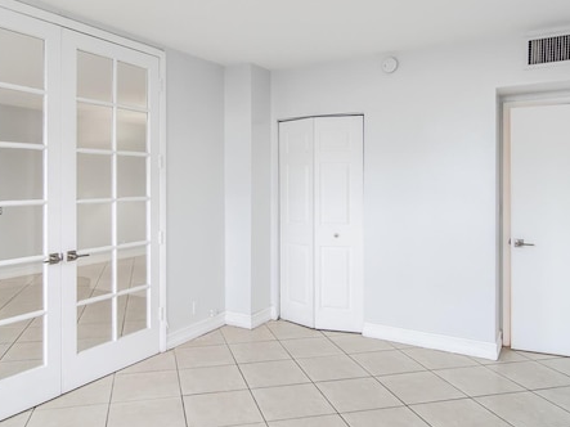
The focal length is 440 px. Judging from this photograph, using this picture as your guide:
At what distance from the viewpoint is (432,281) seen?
4.01m

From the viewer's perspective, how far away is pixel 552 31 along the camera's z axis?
3491mm

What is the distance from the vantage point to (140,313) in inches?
140

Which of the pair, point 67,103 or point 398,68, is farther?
point 398,68

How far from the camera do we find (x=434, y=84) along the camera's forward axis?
13.0ft

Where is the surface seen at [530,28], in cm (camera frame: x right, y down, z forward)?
(186, -141, 355)

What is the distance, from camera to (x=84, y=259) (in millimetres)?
3067

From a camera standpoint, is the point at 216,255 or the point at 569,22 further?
the point at 216,255

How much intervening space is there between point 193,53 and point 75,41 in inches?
46.9

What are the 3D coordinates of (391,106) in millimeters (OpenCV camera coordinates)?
(963, -981, 4137)

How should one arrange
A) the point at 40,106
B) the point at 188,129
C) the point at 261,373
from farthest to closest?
1. the point at 188,129
2. the point at 261,373
3. the point at 40,106

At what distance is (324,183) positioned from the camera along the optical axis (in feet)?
14.7

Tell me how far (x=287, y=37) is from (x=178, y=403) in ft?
9.41

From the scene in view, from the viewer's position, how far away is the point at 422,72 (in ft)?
13.1

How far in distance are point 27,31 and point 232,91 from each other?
6.77 ft

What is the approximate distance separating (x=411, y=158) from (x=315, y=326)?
1885 millimetres

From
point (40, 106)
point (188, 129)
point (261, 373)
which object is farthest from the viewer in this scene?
point (188, 129)

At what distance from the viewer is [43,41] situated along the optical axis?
2.80 meters

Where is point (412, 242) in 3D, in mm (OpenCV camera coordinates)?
(1129, 259, 4084)

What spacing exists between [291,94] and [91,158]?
2240mm

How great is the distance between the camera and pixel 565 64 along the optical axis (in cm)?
351

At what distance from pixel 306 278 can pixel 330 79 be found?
201 centimetres

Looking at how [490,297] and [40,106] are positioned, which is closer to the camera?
[40,106]
